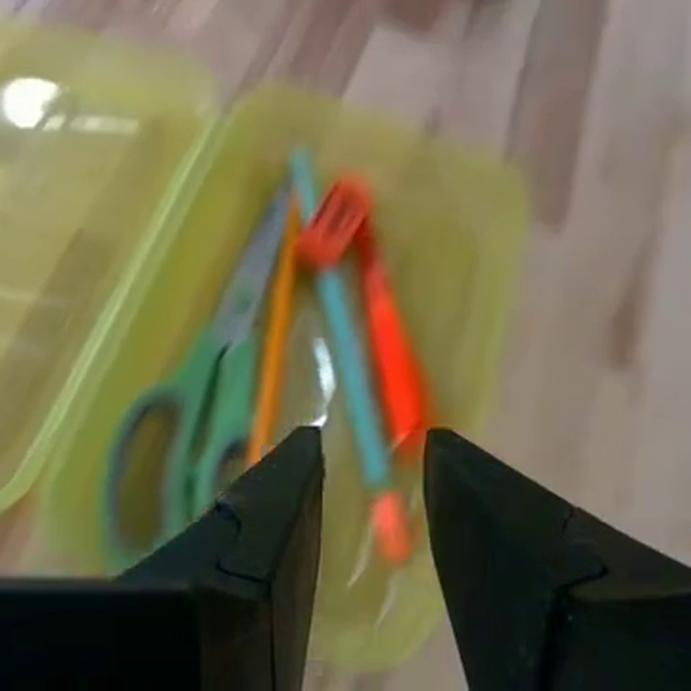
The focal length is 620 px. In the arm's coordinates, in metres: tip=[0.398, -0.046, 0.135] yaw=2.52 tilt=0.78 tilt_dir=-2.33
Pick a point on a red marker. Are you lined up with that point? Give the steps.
Red marker: at (394, 394)
Going straight down, the gripper lands at: (305, 552)
Offset right in the image ~ 0.035 m
Offset up in the image ~ 0.062 m
Image right, in the arm's axes = (cos(yaw), sin(yaw)) = (cos(2.52), sin(2.52)) = (-0.813, 0.582)
Image up, in the arm's axes = (-sin(yaw), cos(yaw)) = (-0.582, -0.813)
Move = offset right * image right + offset up * image up = 0.035 * (-0.813, 0.582) + 0.062 * (-0.582, -0.813) = (-0.065, -0.030) m
New position = tip + move = (0.398, -0.046) + (-0.065, -0.030) = (0.333, -0.076) m
Length of the move = sqrt((-0.065)**2 + (-0.030)**2) = 0.072 m
Lined up (within 0.02 m)? 0.072 >= 0.02, so no
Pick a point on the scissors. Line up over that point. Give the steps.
Scissors: at (192, 404)
Going straight down, the gripper lands at: (305, 552)
Offset right in the image ~ -0.047 m
Offset up in the image ~ 0.055 m
Image right, in the arm's axes = (cos(yaw), sin(yaw)) = (cos(2.52), sin(2.52)) = (-0.813, 0.582)
Image up, in the arm's axes = (-sin(yaw), cos(yaw)) = (-0.582, -0.813)
Move = offset right * image right + offset up * image up = -0.047 * (-0.813, 0.582) + 0.055 * (-0.582, -0.813) = (0.006, -0.072) m
New position = tip + move = (0.398, -0.046) + (0.006, -0.072) = (0.404, -0.118) m
Length of the move = sqrt(0.006**2 + (-0.072)**2) = 0.072 m
Lined up before moving (within 0.02 m)? 0.072 >= 0.02, so no
